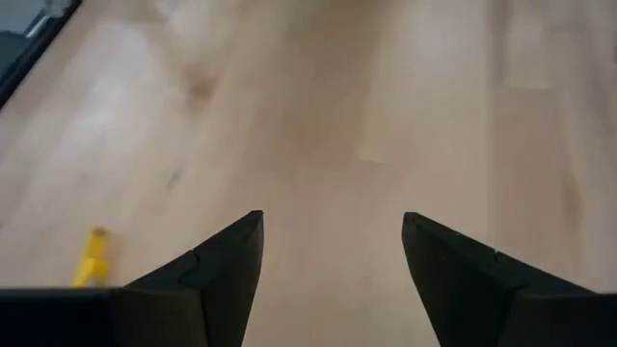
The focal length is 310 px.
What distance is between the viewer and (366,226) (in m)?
0.218

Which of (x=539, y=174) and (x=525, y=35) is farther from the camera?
(x=525, y=35)

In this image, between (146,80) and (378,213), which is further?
(146,80)

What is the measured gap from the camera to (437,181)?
224 millimetres

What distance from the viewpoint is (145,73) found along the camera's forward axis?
12.50 inches

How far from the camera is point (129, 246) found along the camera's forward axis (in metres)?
0.237

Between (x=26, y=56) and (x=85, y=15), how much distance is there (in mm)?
81

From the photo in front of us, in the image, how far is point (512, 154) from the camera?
0.737 ft

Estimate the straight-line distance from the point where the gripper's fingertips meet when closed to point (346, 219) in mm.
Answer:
115

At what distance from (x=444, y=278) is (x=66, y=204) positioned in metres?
0.302

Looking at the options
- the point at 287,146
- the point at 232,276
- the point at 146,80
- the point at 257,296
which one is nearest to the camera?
the point at 232,276

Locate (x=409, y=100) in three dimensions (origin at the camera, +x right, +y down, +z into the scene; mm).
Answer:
(84, -61, 257)

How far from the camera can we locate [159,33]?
342mm

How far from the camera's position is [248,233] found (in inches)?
3.34

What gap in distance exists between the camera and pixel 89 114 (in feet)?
1.002

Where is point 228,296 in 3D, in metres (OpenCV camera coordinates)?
(-0.018, 0.028, 0.071)

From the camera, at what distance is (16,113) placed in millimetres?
322

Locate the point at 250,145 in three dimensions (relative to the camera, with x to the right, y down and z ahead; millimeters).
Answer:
(-48, -24, 261)

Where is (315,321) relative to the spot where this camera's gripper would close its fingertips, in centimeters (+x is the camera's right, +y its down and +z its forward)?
(-0.5, 7.4, 8.7)

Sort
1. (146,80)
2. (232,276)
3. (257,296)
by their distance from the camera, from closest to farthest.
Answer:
1. (232,276)
2. (257,296)
3. (146,80)

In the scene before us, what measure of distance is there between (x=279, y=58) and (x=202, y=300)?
0.276 metres

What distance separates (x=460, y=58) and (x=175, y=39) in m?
0.285

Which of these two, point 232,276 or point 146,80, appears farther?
point 146,80

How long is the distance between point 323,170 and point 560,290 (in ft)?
0.617

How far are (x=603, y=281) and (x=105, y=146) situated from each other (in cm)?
38.5

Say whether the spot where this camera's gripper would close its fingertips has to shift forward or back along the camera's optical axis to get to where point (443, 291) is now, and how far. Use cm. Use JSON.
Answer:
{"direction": "back", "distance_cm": 2.8}

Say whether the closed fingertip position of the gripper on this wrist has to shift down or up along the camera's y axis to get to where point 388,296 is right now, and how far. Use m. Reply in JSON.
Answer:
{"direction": "down", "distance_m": 0.059}
